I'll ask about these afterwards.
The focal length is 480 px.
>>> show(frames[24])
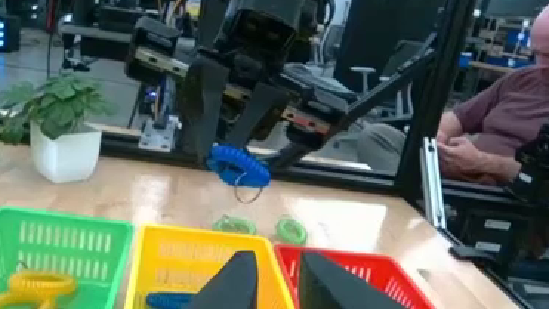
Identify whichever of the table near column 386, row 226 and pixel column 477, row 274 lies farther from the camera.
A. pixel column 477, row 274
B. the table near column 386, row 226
B. the table near column 386, row 226

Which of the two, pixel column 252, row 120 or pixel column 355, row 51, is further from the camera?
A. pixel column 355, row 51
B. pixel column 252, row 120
A. pixel column 355, row 51

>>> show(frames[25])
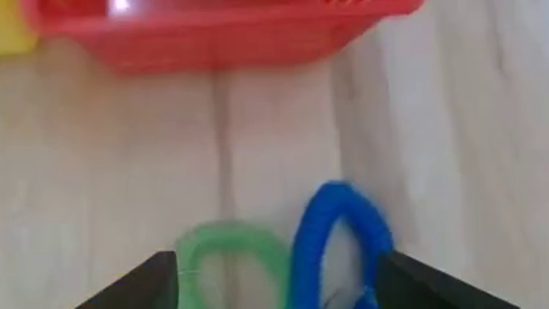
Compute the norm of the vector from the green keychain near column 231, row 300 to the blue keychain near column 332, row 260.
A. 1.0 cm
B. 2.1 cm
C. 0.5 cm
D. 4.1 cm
D. 4.1 cm

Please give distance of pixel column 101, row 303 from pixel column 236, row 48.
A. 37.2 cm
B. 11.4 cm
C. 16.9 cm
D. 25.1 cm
B. 11.4 cm

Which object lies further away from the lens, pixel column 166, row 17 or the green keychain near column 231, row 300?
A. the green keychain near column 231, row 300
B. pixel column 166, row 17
A. the green keychain near column 231, row 300

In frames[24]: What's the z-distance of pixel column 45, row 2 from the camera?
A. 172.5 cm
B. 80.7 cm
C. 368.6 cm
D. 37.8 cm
C. 368.6 cm

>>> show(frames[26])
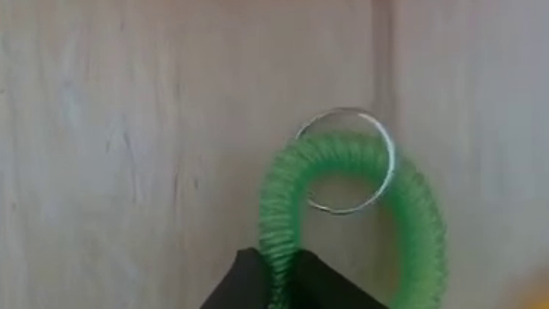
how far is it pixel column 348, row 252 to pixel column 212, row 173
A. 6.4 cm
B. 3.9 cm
B. 3.9 cm

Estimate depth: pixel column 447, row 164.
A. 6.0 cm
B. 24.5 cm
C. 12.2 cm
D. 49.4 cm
C. 12.2 cm

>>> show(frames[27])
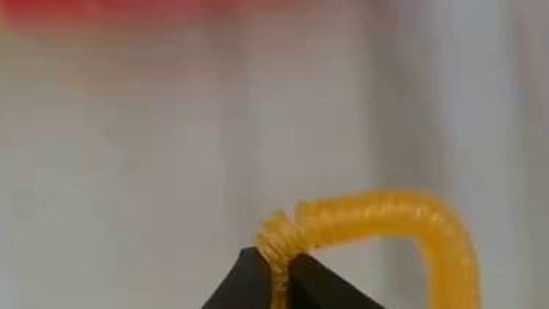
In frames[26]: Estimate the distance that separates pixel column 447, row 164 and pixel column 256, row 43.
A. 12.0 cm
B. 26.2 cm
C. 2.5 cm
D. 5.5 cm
D. 5.5 cm

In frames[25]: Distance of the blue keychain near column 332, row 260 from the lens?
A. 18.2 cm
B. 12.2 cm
A. 18.2 cm

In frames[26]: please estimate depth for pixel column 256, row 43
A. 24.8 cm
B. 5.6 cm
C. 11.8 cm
C. 11.8 cm

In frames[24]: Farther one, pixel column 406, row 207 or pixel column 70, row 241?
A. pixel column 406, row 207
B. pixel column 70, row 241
A. pixel column 406, row 207

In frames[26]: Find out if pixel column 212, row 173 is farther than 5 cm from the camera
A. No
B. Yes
B. Yes

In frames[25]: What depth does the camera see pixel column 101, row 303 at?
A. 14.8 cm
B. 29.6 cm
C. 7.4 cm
C. 7.4 cm

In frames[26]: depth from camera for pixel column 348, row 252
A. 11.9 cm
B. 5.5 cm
A. 11.9 cm

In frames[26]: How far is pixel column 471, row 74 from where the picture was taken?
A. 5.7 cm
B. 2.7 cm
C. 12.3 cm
C. 12.3 cm

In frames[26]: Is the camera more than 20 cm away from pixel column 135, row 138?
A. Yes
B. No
B. No

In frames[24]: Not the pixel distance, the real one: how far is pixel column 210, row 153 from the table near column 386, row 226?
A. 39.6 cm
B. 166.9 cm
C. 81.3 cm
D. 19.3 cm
A. 39.6 cm

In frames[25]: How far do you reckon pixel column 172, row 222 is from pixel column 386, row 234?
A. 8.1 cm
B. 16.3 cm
A. 8.1 cm

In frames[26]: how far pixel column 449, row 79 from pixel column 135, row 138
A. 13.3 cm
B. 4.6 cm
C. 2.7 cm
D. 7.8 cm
D. 7.8 cm

